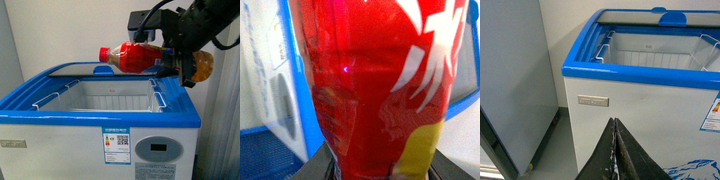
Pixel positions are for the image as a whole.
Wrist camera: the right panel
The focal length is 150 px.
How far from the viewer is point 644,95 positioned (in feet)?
1.011

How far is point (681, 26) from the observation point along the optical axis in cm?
45.2

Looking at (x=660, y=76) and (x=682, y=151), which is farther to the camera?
(x=682, y=151)

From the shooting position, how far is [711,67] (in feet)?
1.842

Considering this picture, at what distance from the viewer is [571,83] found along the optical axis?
0.325 meters

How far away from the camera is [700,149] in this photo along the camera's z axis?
0.366 meters

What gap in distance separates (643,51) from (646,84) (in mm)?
545

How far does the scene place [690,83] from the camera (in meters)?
0.274

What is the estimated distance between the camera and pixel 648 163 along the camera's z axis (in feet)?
0.207

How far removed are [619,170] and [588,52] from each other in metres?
0.346

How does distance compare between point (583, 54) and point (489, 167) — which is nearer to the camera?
point (583, 54)

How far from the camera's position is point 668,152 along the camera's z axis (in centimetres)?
39.0

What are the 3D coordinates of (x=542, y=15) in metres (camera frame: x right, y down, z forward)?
(-0.311, -0.417, 0.808)

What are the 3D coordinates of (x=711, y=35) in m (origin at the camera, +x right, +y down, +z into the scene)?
(0.457, -0.235, 0.609)

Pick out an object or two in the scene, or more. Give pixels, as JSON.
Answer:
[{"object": "taller grey-white cabinet", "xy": [514, 82]}]

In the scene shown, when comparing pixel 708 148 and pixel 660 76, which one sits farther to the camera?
pixel 708 148

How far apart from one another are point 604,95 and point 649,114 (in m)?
0.111

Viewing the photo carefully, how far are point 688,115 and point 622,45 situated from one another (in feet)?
1.787
